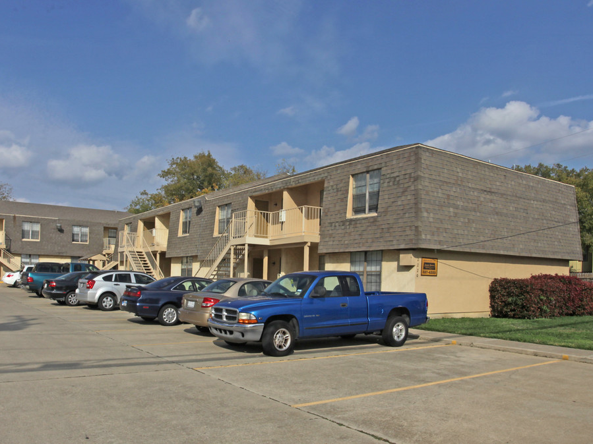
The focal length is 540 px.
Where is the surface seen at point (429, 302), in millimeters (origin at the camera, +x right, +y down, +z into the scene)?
(4190, 2558, 17662)

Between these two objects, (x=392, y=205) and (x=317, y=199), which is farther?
(x=317, y=199)

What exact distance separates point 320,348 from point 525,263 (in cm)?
1314

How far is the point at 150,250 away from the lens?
115 ft

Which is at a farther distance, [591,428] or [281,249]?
[281,249]

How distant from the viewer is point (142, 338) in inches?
481

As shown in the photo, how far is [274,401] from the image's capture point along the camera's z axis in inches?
273

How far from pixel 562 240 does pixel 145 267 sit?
2364cm

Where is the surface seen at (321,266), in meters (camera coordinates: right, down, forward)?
(1.00, 1.84, 22.45)

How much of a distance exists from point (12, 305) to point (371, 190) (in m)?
14.4

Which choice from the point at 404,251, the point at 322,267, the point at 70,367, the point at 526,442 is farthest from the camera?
the point at 322,267

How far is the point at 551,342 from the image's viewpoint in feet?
42.0

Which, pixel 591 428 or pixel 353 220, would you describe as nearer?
pixel 591 428

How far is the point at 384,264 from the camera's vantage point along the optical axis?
18.5m

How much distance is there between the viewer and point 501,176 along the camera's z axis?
20.8m

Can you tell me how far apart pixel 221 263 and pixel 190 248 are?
554 centimetres

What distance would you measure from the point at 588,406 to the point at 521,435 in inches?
79.4

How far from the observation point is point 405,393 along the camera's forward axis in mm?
7718

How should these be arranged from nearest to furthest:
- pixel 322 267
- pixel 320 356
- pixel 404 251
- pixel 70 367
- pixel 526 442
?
pixel 526 442
pixel 70 367
pixel 320 356
pixel 404 251
pixel 322 267

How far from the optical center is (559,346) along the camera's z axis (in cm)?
1244

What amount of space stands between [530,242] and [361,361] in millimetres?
13773

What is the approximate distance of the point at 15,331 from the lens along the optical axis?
12468mm

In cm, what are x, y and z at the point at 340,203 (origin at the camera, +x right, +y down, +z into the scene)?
(159, -70, 2027)
